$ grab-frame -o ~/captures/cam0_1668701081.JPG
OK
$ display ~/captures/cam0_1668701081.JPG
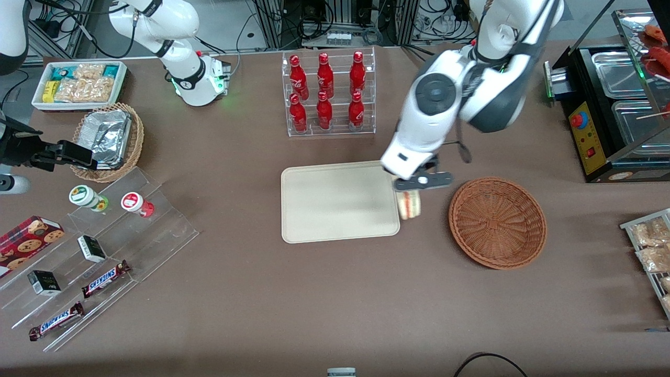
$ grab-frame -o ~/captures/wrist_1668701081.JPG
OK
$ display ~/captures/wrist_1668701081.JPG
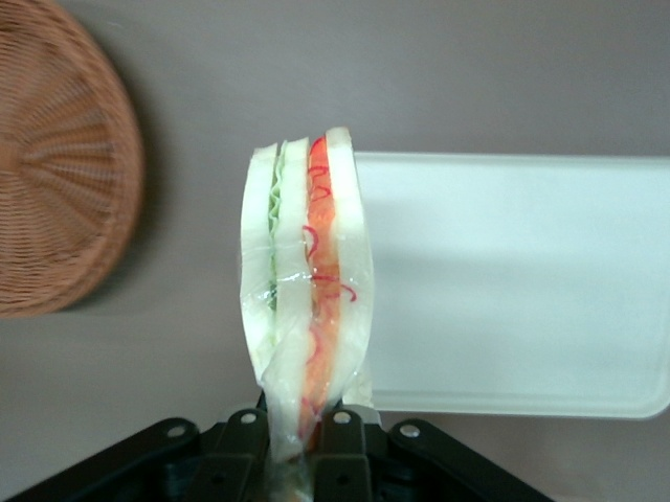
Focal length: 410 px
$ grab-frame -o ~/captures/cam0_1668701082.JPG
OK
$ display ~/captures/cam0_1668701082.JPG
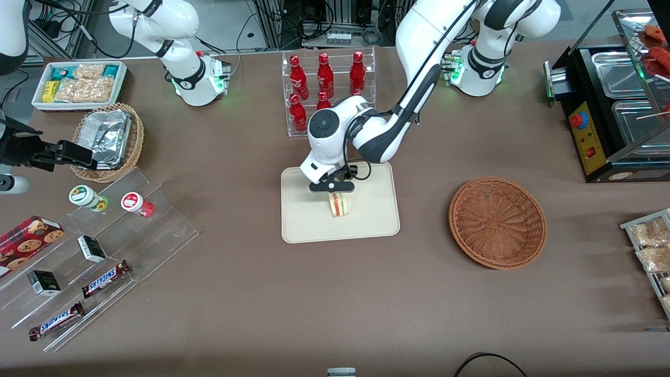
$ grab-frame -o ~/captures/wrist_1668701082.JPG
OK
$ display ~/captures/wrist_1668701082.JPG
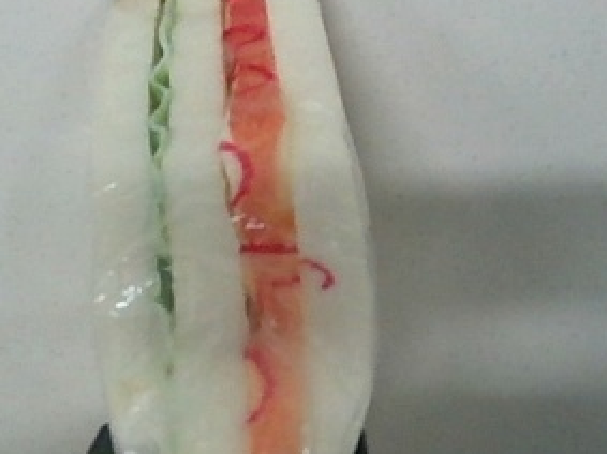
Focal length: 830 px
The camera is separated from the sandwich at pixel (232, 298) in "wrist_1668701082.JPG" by 5.6 inches.
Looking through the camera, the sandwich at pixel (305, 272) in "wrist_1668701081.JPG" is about 5.8 inches away.
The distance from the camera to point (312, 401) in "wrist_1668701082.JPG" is 5.3 inches.
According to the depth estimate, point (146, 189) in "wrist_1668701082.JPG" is 6.0 inches from the camera.
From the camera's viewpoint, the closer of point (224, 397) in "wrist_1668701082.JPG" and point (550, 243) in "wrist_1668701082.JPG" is point (224, 397) in "wrist_1668701082.JPG".
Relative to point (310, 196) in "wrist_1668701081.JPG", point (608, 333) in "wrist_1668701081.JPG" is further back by 9.5 inches.
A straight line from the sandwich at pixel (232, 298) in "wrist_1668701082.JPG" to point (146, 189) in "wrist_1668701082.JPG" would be 1.1 inches long.
